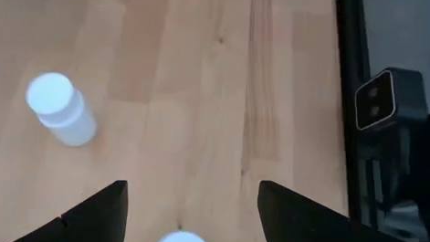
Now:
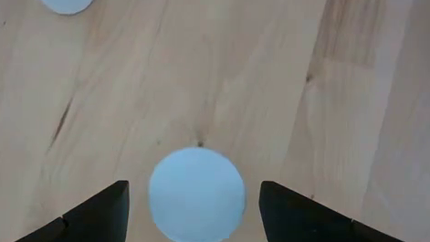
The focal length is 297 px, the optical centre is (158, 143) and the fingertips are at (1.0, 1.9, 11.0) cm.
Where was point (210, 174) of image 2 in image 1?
out of view
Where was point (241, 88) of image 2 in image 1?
[200, 184]
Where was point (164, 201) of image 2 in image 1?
out of view
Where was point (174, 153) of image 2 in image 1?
[167, 238]
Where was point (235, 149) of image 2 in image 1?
[203, 228]
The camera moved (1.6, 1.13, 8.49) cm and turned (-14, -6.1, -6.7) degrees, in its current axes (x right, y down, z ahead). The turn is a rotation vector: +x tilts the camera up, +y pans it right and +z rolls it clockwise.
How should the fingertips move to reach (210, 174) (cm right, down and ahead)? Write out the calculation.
In image 1: out of view, so can't triangulate
Estimated depth: about 10.4 cm
Right of the camera = (x - centre x) * depth / focal length = (210 - 158) * 10.4 / 297 = 1.8 cm
Down from the camera = (y - centre y) * depth / focal length = (174 - 143) * 10.4 / 297 = 1.1 cm
From the fingertips = (right, down, depth) - fingertips = (1.8, 1.1, 10.4) - (1.0, 1.9, 11.0) = (0.8, -0.8, -0.6) cm
Between the fingers? yes
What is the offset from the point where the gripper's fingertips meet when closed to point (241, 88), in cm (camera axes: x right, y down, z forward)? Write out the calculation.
In image 1: (200, 184)
Lens distortion: small
Without the rotation = (200, 184) rotated by (14, 6.1, 6.7) degrees = (232, 118)
Disparity in y = 118 - 88 = 30 px
Pixels from centre = 118 - 143 = -25 px
Depth = (focal length * move down - pixels from centre * move ahead) / disparity = (297 * 1.13 - (-25) * 8.49) / 30 = (335.61 - (-212.25)) / 30 = 547.86 / 30 = 18.3 cm
Right of the camera = (x - centre x) * depth / focal length = (241 - 158) * 18.3 / 297 = 5.1 cm
Down from the camera = (y - centre y) * depth / focal length = (88 - 143) * 18.3 / 297 = -3.4 cm
From the fingertips = (right, down, depth) - fingertips = (5.1, -3.4, 18.3) - (1.0, 1.9, 11.0) = (4.1, -5.3, 7.3) cm
Between the fingers? no
